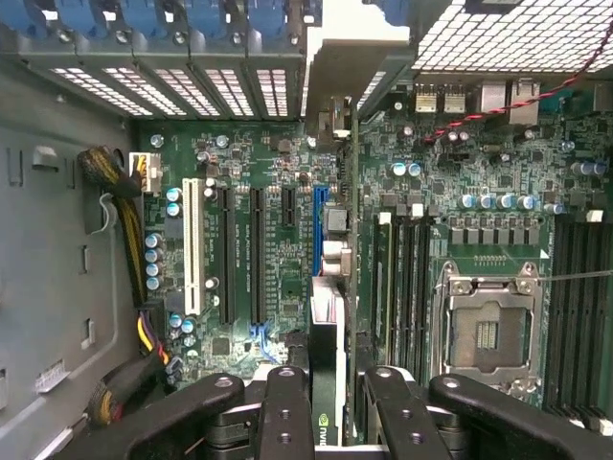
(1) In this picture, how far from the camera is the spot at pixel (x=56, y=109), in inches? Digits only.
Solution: 6.5
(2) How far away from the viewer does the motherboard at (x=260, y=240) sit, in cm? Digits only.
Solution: 24.5
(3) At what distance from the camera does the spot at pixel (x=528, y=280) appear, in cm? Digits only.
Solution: 25.0
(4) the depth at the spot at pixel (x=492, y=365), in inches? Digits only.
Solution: 10.1
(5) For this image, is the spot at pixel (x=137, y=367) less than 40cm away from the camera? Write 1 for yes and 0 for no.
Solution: 1
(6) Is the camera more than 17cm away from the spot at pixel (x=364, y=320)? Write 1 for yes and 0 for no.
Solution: 1
